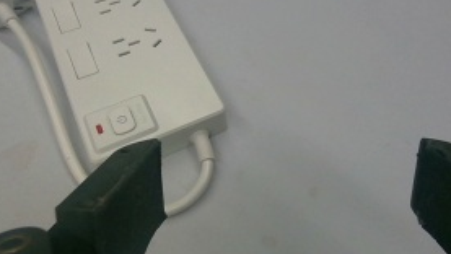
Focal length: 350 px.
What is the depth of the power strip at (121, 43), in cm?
23.3
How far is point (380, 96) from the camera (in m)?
0.262
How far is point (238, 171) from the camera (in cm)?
22.7
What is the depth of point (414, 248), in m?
0.211
